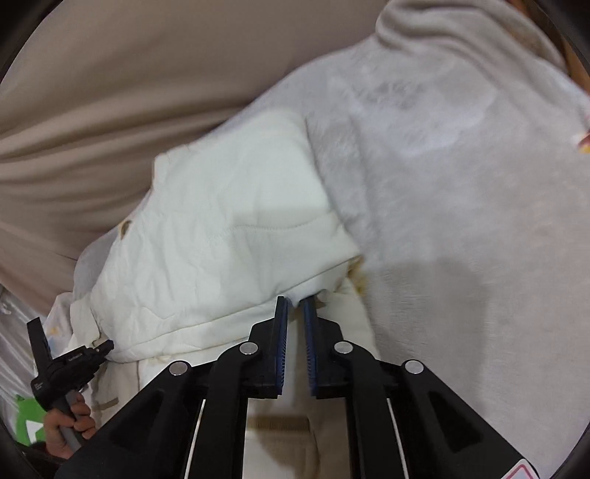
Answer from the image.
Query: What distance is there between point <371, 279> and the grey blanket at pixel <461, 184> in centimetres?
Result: 10.0cm
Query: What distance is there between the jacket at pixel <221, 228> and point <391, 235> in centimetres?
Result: 13.6cm
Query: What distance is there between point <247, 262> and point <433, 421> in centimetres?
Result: 14.7cm
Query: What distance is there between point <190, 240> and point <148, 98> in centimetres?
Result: 26.5cm
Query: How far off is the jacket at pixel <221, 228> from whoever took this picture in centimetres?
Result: 18.9cm
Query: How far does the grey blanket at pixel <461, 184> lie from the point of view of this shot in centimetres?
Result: 13.3cm
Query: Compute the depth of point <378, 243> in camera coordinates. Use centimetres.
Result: 15.2cm
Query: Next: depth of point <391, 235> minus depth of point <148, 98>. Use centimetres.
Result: -9.7cm
